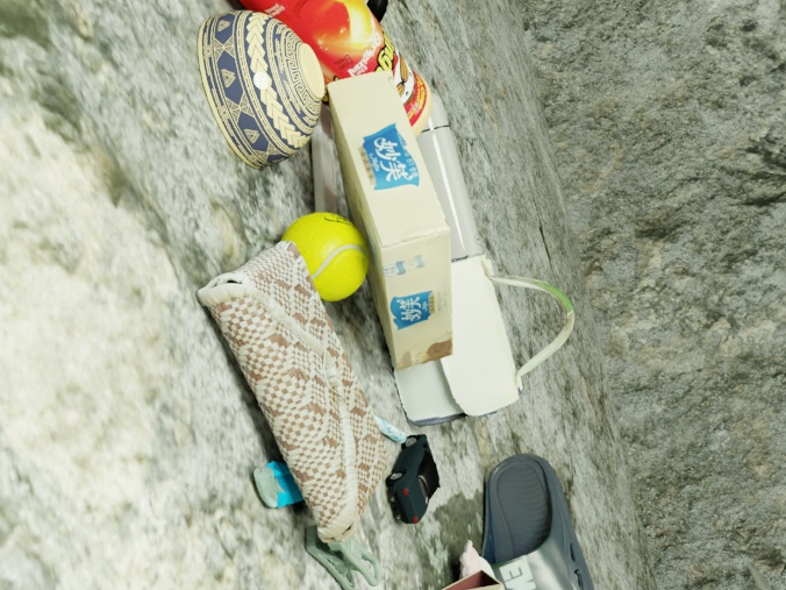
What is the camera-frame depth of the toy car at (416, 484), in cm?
93.6
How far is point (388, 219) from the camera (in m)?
0.827
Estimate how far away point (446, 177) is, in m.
1.250
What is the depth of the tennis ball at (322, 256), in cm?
78.4
